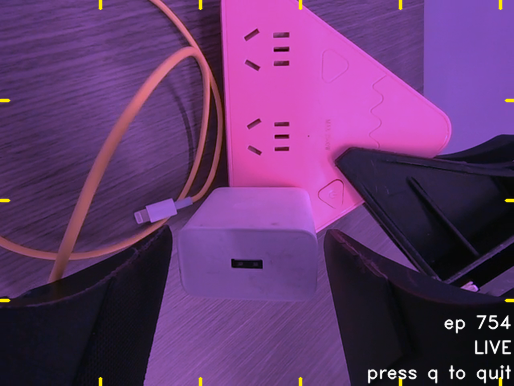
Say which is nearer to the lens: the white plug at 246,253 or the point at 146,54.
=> white plug at 246,253
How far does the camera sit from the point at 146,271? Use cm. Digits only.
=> 11.3
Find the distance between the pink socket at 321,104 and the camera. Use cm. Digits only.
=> 15.3
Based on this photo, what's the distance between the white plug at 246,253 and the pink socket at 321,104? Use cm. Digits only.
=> 8.3
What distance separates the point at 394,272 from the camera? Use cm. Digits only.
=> 9.1
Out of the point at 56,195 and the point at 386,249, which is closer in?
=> point at 56,195
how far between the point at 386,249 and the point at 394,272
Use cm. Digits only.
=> 29.7
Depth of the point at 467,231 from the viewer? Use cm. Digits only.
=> 15.6
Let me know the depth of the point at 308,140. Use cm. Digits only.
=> 15.6
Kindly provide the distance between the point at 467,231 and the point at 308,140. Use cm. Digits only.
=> 9.2
